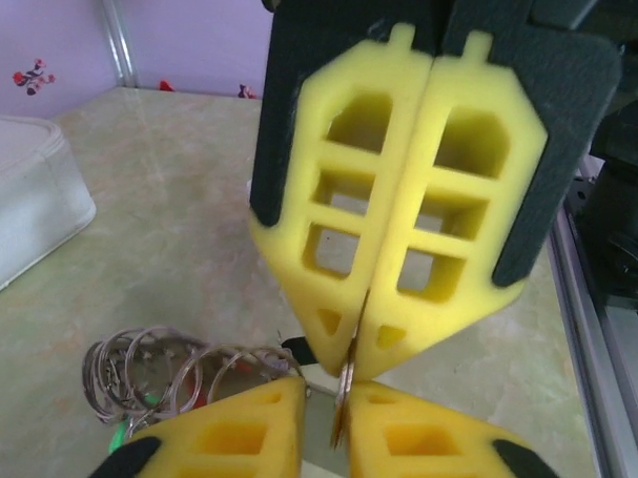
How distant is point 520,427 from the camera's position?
0.24m

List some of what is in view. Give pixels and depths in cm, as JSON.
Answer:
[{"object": "metal rail", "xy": [602, 337], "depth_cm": 29.9}]

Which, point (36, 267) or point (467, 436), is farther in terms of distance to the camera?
point (36, 267)

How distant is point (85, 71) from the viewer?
72.0cm

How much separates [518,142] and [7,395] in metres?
0.33

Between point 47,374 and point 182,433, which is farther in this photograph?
point 47,374

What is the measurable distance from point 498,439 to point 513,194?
0.04 metres

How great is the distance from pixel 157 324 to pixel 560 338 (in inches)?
11.66

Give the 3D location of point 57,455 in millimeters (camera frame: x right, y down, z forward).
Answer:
(-149, 124, 232)

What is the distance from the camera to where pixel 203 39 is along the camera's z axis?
72.9 centimetres

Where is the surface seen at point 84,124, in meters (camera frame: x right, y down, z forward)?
(-0.359, -0.176, 0.628)

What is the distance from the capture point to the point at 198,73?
77.1cm

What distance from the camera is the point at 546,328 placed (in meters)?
0.30

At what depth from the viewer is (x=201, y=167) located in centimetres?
50.9

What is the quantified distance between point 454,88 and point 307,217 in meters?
0.03

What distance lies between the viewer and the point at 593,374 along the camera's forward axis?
0.902 ft

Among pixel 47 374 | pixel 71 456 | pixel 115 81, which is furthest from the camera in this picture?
pixel 115 81

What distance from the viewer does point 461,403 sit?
255 millimetres
